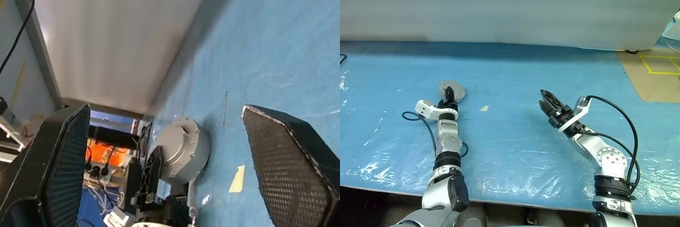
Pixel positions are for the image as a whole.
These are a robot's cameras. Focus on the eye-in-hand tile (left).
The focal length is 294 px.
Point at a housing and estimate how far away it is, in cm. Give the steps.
Location: (183, 148)
Edge pixels: (162, 170), (201, 129)
Span in pixels = √((201 - 162)² + (170 - 129)²) = 57 px
Real span ≈ 7.8 cm
Depth = focal length × real span / span in pixels = 294 × 7.8 / 57 = 40.2 cm
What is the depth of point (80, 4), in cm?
80.7
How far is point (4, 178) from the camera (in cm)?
6.4
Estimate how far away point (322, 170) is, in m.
0.064
